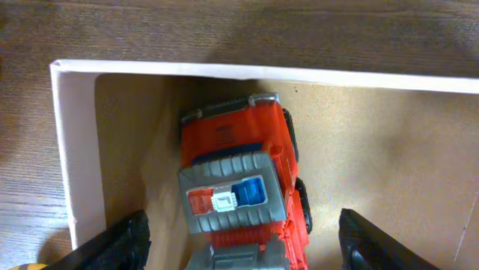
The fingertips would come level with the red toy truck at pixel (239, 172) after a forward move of 0.8 cm.
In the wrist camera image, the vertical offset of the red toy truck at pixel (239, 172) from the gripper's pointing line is 1.8 cm up.
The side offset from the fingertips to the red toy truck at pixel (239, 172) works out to 0.1 cm right.
